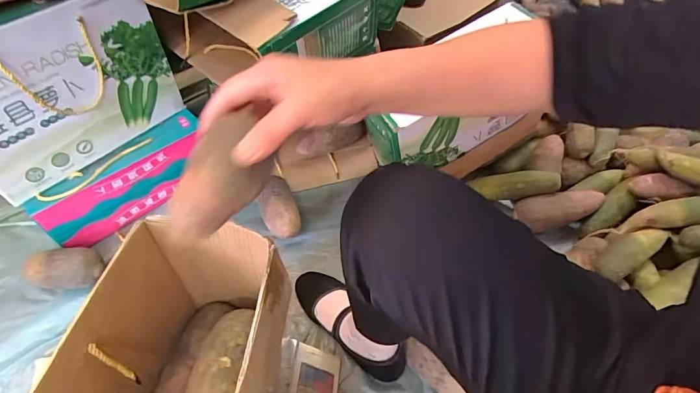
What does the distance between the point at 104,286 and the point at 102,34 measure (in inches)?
19.19

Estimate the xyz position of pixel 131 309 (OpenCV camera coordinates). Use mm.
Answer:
(-222, 115, 395)

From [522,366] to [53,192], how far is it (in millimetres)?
775

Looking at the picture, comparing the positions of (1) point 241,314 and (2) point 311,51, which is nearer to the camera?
(1) point 241,314

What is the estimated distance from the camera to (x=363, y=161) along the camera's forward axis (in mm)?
967

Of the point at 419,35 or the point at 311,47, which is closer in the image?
the point at 311,47

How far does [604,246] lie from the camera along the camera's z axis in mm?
747

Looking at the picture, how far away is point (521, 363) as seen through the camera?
336mm

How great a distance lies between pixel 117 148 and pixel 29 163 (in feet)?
0.444

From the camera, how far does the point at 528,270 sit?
336 millimetres

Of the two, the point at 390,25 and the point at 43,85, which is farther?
the point at 390,25

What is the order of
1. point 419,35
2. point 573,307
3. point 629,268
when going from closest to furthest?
point 573,307
point 629,268
point 419,35

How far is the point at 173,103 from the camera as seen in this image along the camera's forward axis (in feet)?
2.648

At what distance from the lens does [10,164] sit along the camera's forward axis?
622mm

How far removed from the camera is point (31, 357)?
631 millimetres

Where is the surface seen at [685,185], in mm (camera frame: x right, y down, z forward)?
(656, -22, 761)

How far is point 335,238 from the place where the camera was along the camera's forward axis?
83.1cm

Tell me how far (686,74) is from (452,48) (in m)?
0.155

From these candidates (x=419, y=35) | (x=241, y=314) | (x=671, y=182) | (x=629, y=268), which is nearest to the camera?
(x=241, y=314)

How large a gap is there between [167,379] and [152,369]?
0.021 metres

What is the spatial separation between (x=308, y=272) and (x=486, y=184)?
1.416ft

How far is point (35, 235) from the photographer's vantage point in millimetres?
784

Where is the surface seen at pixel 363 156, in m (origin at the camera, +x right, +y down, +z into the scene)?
(0.034, -0.098, 0.957)
